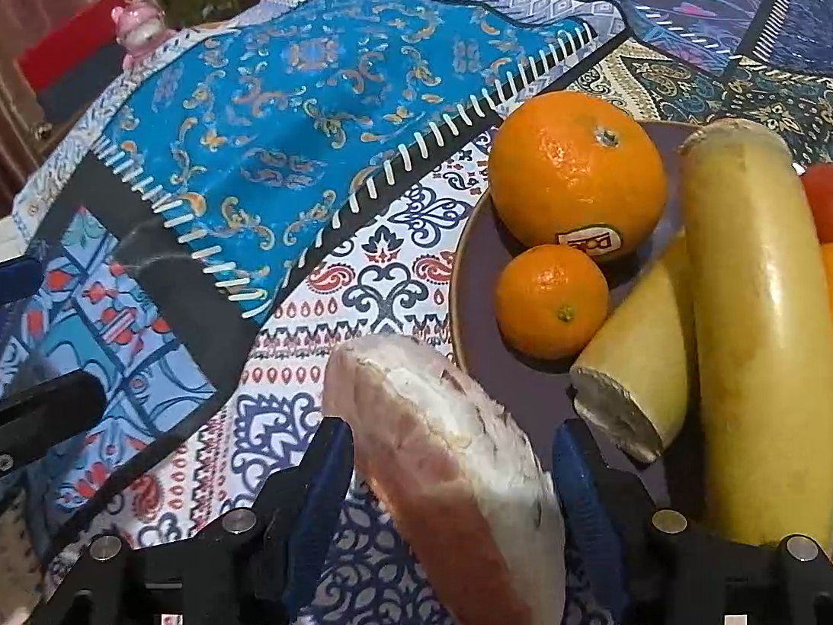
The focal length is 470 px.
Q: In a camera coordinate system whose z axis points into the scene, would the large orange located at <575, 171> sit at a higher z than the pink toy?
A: no
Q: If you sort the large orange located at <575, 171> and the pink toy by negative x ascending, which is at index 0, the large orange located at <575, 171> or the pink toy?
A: the large orange
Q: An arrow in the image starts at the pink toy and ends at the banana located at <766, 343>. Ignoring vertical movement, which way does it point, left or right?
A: right
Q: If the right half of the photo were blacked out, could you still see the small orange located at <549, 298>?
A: no
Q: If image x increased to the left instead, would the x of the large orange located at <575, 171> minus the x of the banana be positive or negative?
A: positive
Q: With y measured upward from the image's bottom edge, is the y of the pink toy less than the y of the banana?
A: no
